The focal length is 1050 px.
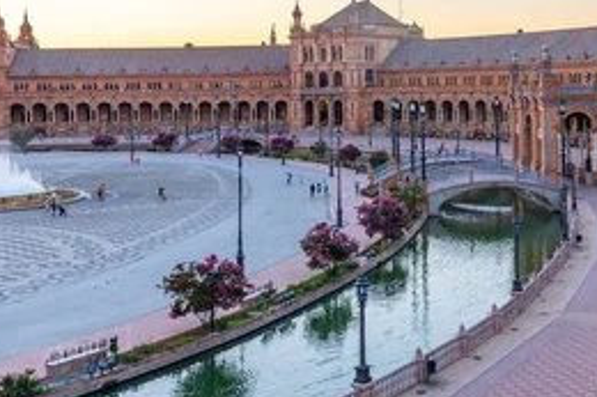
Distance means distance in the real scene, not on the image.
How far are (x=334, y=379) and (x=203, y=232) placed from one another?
1085 inches

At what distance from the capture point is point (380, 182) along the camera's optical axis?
76618 mm

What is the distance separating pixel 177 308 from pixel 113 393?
4788mm

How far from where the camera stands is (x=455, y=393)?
24754 mm

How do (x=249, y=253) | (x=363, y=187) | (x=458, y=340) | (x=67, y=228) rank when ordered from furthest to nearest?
(x=363, y=187)
(x=67, y=228)
(x=249, y=253)
(x=458, y=340)

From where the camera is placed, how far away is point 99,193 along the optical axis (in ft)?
253

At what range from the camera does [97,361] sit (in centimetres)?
3053

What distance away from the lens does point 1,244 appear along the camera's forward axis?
55993 mm

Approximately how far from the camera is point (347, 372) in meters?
32.3

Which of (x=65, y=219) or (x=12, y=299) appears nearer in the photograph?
(x=12, y=299)

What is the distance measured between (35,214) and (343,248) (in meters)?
30.7

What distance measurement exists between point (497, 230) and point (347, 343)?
91.9 ft

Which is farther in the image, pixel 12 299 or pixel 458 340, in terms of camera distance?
pixel 12 299

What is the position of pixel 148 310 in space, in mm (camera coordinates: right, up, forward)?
(-5271, -3987, 38550)

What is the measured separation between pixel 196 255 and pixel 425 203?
66.1 ft

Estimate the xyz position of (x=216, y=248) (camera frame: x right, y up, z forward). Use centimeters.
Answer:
(-392, -246, 5254)

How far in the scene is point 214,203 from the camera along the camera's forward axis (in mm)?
72978

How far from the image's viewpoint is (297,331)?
3800 cm

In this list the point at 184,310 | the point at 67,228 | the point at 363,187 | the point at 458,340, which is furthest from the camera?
the point at 363,187

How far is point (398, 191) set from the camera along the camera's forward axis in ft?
218

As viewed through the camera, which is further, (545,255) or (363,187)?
(363,187)

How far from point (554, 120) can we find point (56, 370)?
51.7 metres

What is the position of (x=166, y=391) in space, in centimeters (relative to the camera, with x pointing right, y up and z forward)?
(-368, -546, 3076)
